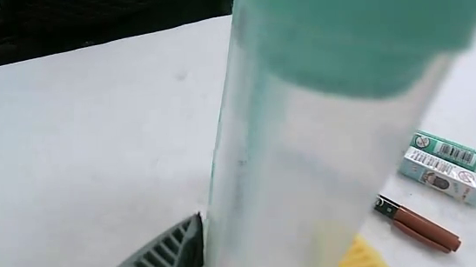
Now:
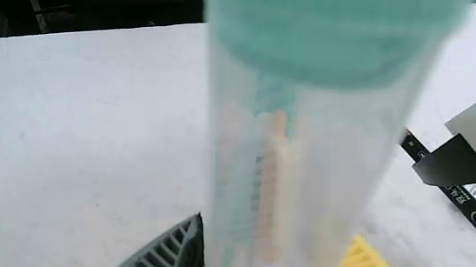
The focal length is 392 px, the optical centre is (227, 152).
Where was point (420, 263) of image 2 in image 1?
[371, 235]
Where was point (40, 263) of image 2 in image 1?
out of view
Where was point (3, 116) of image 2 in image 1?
out of view
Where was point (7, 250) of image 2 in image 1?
out of view
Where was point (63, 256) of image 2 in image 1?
out of view
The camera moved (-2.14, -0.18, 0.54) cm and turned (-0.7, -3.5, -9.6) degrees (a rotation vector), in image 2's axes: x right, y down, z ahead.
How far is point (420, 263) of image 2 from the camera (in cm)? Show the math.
Same point in image 1: (371, 235)
Lens distortion: small
With the camera's turn undone = (371, 235) rotated by (0.7, 3.5, 9.6) degrees = (382, 257)
Parallax in x = 382 − 420 = -38 px
Pixels from centre = 382 − 227 = 155 px
Depth = (focal length × move right − pixels from centre × move ahead) ÷ parallax = (392 × (-2.14) − 155 × 0.54) ÷ (-38) = (-838.88 − 83.7) ÷ (-38) = -922.58 ÷ (-38) = 24.3 cm
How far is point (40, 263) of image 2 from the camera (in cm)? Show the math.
Same point in image 1: out of view, so can't triangulate
Estimated depth ≈ 24.6 cm
